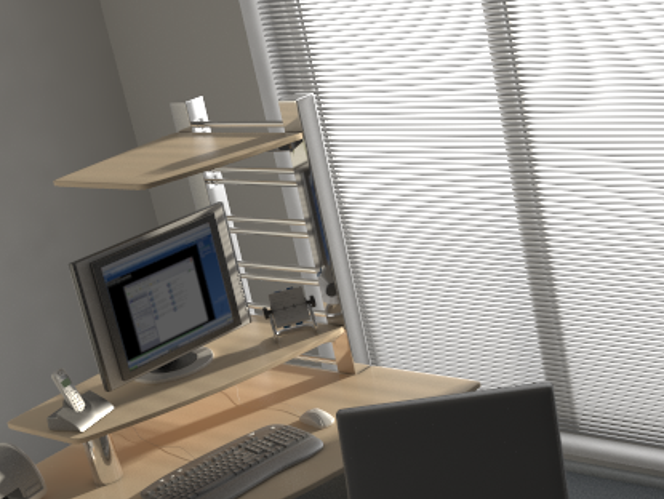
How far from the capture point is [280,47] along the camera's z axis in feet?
17.6

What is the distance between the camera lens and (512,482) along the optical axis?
3054mm

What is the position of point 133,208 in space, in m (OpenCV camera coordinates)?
(-0.82, -0.17, 5.93)

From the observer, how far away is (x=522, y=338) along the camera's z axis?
4.96 metres

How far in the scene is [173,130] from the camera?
18.8 feet

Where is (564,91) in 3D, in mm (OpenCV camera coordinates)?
(729, -493, 4476)

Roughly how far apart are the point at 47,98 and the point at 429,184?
1.61 m

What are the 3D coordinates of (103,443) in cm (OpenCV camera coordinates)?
(-61, 52, 378)

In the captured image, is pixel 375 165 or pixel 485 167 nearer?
pixel 485 167

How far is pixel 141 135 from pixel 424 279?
1.45 metres

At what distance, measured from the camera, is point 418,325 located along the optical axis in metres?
5.29

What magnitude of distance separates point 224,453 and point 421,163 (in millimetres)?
1591

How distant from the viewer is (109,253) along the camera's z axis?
3864 millimetres

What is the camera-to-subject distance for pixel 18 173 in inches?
218

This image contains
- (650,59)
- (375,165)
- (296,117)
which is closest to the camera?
(296,117)

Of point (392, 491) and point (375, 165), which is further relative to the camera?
point (375, 165)

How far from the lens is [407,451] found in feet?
10.2

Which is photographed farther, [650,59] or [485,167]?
[485,167]

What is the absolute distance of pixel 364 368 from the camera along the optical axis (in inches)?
166

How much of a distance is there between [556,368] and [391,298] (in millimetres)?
747

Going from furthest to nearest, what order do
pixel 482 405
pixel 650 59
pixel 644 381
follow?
pixel 644 381
pixel 650 59
pixel 482 405

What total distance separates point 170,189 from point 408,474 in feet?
9.85

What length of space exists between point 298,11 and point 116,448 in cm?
197
